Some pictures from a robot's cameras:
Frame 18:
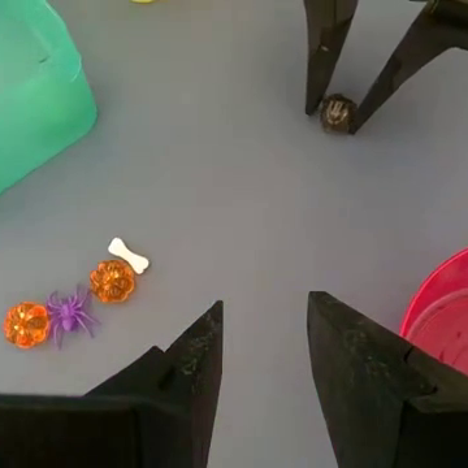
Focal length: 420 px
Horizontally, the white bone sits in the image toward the left.
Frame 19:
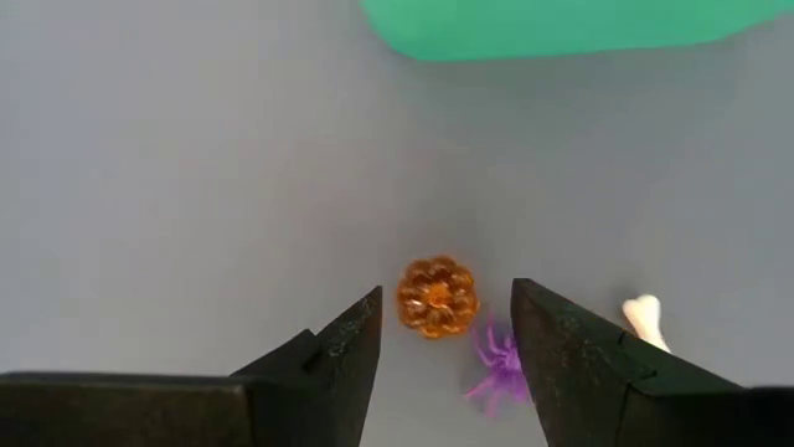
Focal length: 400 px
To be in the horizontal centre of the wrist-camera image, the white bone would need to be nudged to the left.
